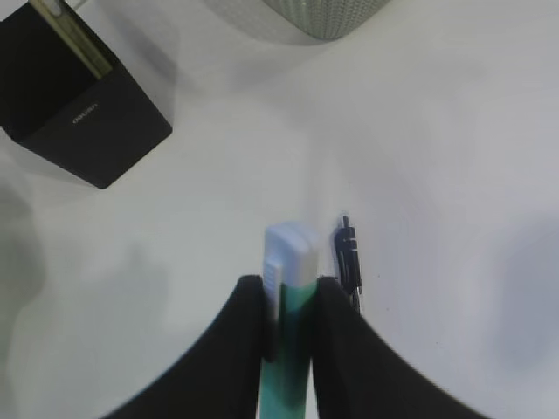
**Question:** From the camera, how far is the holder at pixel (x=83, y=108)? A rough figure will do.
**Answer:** Its depth is about 25cm.

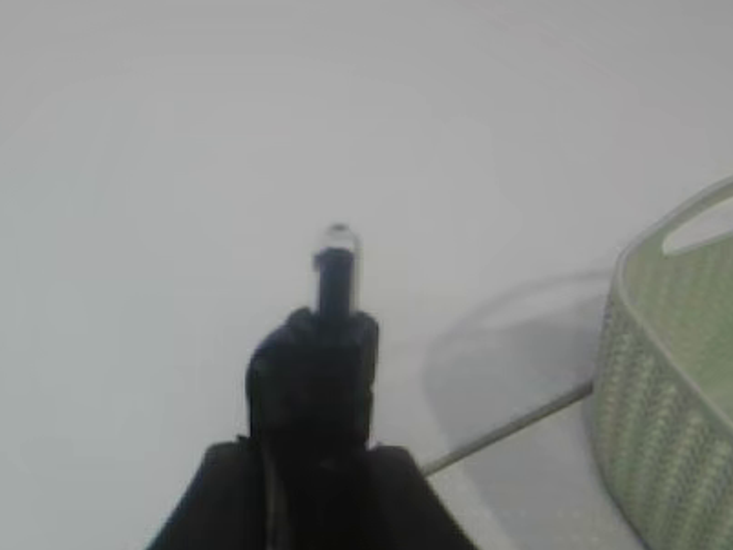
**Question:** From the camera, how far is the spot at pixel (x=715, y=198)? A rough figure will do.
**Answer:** Its depth is about 32cm.

